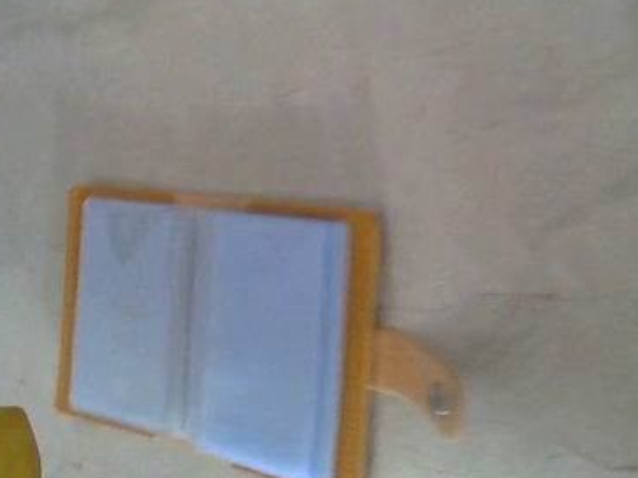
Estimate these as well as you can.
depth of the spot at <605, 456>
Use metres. About 0.207 metres.
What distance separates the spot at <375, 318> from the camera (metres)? It's roughly 0.247 metres from the lens.
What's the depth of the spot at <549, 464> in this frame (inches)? It's roughly 8.5 inches from the lens.
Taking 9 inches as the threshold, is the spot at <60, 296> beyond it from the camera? Yep.
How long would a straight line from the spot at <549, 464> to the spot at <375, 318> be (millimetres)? About 74 millimetres.
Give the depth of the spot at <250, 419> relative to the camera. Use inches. Close to 10.7 inches.
